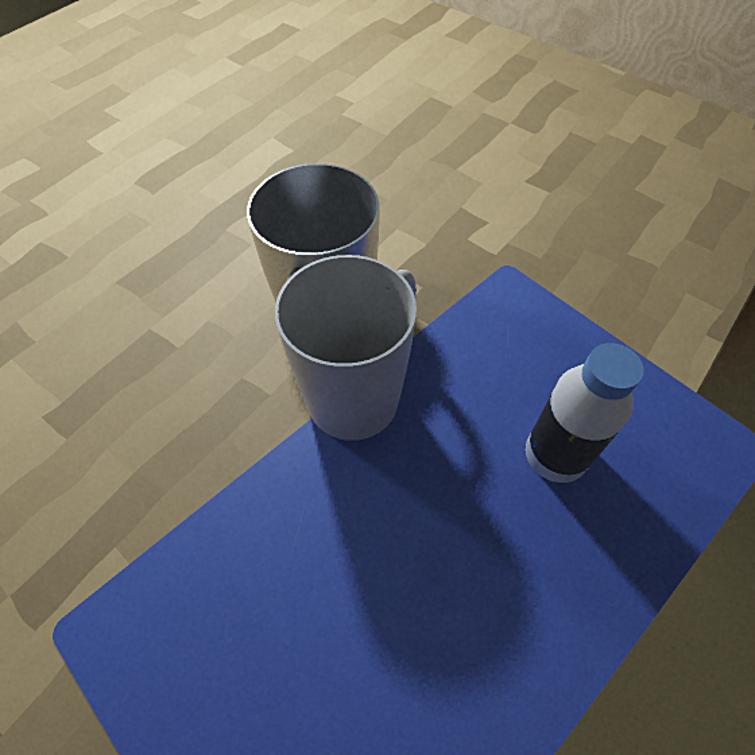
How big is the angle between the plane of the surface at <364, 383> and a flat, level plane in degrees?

approximately 87°

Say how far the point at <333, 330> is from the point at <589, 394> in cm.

approximately 18.8 cm

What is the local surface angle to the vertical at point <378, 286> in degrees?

approximately 2°

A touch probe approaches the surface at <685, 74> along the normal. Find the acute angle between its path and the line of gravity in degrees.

approximately 90°

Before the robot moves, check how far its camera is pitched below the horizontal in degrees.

approximately 58°

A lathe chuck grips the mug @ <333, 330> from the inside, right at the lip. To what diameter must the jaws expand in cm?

approximately 8.2 cm

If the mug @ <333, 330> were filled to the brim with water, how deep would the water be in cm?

approximately 11.0 cm

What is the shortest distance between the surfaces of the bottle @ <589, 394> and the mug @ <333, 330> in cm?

approximately 9.4 cm

